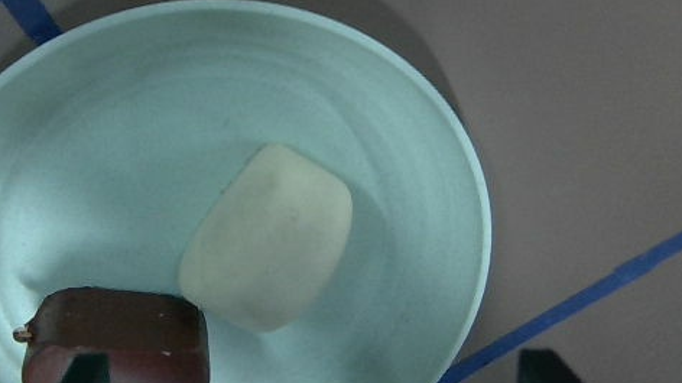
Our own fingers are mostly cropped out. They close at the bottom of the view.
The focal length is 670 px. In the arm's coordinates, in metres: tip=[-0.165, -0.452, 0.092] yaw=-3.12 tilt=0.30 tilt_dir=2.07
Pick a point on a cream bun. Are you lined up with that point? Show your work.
Cream bun: at (268, 239)
Spot straight below the gripper: (259, 212)
Gap right in the picture ~ 0.002 m
Gap up in the picture ~ -0.008 m
Picture right, in the arm's axes = (cos(yaw), sin(yaw)) = (cos(-3.12), sin(-3.12)) = (-1.000, -0.022)
Picture up, in the arm's axes = (-sin(yaw), cos(yaw)) = (0.022, -1.000)
Move = gap right * picture right + gap up * picture up = 0.002 * (-1.000, -0.022) + (-0.008) * (0.022, -1.000) = (-0.002, 0.008) m
Goal = tip + move = (-0.165, -0.452) + (-0.002, 0.008) = (-0.167, -0.444) m
Distance to move = sqrt((-0.002)**2 + 0.008**2) = 0.008 m
Lined up (within 0.02 m)? 0.008 < 0.02, so yes
